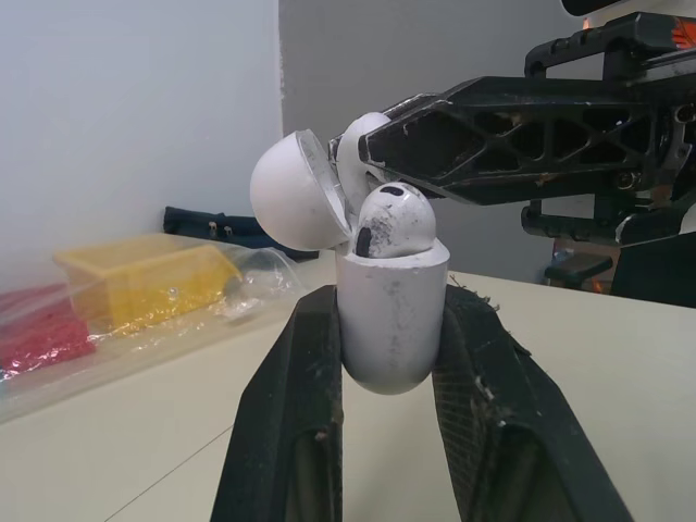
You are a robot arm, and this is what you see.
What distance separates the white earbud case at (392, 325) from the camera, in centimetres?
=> Maybe 7.3 cm.
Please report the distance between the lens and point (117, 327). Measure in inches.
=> Somewhere near 16.6 in.
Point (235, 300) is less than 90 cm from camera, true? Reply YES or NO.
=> YES
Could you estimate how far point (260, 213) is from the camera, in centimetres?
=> 8.2 cm, roughly.
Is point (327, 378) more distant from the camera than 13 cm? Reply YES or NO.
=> NO
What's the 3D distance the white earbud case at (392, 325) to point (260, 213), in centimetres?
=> I'd say 3.3 cm.
